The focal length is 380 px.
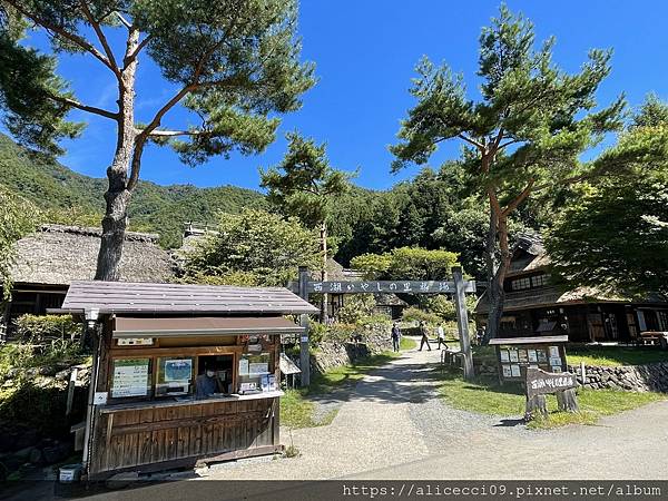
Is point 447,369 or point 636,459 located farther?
point 447,369

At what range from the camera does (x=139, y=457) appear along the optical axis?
19.6 ft

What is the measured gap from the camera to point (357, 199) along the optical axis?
6519 centimetres

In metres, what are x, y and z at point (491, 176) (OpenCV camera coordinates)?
(5.55, -2.61, 13.50)

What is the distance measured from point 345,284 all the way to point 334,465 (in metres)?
7.67

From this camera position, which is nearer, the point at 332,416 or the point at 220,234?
the point at 332,416

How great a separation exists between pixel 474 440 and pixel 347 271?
3479cm

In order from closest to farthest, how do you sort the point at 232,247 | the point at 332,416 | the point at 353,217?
the point at 332,416, the point at 232,247, the point at 353,217

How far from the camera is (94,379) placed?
19.6 ft

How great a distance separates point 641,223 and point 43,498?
19151mm

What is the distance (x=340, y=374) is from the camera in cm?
1538

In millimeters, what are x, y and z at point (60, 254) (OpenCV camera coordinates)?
(-12787, 182, 17938)

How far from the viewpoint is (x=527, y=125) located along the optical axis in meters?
13.5

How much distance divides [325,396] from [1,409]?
25.5 ft

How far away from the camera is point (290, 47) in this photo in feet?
38.9

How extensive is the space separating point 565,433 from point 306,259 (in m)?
15.6

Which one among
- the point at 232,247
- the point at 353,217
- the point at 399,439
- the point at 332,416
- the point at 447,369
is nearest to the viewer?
the point at 399,439

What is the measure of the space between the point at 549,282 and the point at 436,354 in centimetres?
721

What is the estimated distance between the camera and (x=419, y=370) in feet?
53.7

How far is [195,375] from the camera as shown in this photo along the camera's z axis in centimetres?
670

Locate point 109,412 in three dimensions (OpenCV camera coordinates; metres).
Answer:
(-3.34, 2.41, 5.70)

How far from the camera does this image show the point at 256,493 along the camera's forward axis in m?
5.20

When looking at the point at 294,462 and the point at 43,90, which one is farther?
the point at 43,90
